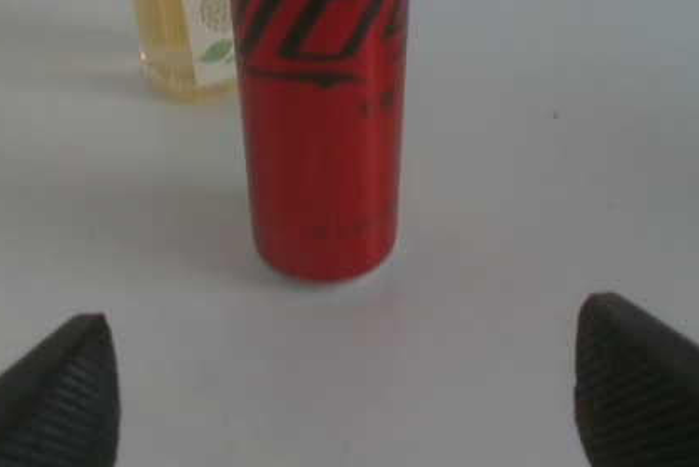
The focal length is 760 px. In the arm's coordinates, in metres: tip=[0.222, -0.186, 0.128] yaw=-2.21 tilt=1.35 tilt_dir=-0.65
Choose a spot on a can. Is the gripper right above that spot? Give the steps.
Can: at (320, 74)
Going straight down, the gripper lands: below the image
Error right in the image: about -0.005 m
Error up in the image: about 0.115 m
Image right, in the arm's axes = (cos(yaw), sin(yaw)) = (cos(-2.21), sin(-2.21)) = (-0.597, -0.803)
Image up, in the arm's axes = (-sin(yaw), cos(yaw)) = (0.803, -0.597)
Move = error right * image right + error up * image up = -0.005 * (-0.597, -0.803) + 0.115 * (0.803, -0.597) = (0.095, -0.065) m
New position = tip + move = (0.222, -0.186) + (0.095, -0.065) = (0.317, -0.251) m
Length of the move = sqrt(0.095^2 + (-0.065)^2) = 0.115 m
Lined up (within 0.02 m)? 0.115 >= 0.02, so no
